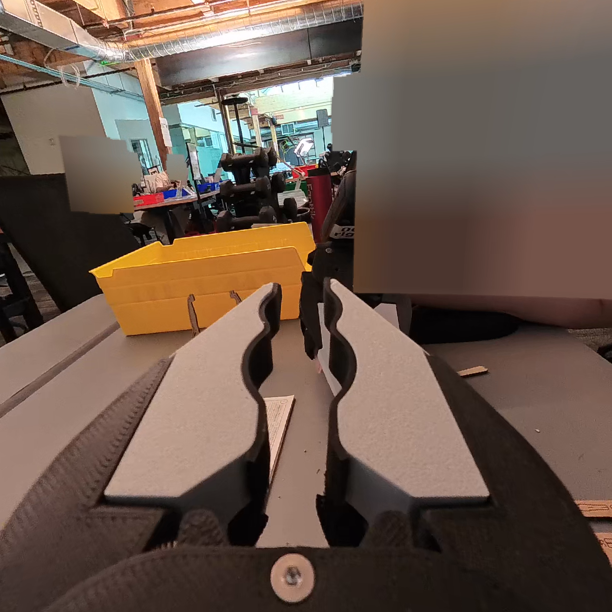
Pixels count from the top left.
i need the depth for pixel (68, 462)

69 mm

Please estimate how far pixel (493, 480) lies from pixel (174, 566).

54 mm

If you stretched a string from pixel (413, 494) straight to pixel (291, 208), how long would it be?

1313 mm

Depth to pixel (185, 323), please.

527 mm

